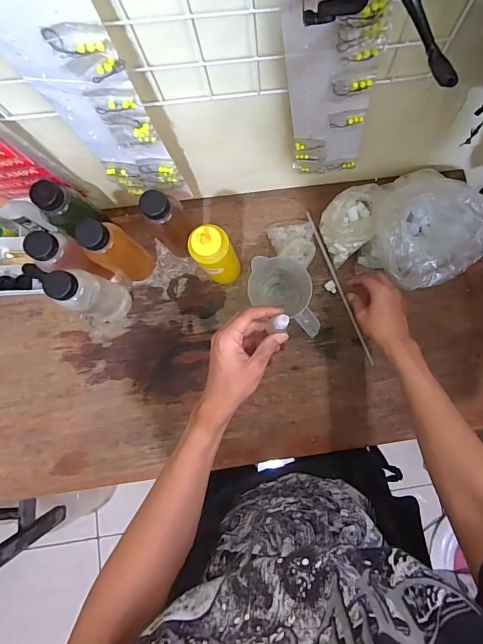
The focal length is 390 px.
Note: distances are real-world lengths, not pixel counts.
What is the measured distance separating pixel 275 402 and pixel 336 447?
13.5cm

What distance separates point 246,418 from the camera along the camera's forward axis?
713mm

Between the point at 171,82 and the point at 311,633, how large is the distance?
0.534 meters

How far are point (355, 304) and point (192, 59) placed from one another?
406 mm

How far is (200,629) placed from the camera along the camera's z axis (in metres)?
0.313

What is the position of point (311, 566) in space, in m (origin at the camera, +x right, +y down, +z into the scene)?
(0.056, 0.188, 0.309)

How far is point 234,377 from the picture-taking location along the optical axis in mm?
470

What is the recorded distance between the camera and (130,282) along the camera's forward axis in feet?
2.487

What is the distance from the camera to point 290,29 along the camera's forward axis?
13.85 inches

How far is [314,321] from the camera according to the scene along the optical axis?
2.077 ft

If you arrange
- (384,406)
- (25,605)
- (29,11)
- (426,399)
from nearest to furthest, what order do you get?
(29,11)
(426,399)
(384,406)
(25,605)

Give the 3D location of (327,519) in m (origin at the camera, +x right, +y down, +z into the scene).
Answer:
(0.095, 0.209, 0.418)

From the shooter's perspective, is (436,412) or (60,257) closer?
(436,412)

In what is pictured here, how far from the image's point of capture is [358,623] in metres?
0.264

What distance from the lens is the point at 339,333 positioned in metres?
0.712

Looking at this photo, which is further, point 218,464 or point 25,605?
point 25,605

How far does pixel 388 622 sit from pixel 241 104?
55.1 cm

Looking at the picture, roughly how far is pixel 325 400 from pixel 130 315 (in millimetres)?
386

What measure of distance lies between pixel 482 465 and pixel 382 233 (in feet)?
1.196

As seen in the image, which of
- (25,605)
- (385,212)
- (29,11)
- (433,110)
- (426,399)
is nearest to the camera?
(29,11)

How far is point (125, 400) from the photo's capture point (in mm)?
738

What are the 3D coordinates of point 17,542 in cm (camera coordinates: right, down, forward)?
(-51.9, 52.0, 105.5)

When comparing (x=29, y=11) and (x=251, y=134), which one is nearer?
(x=29, y=11)
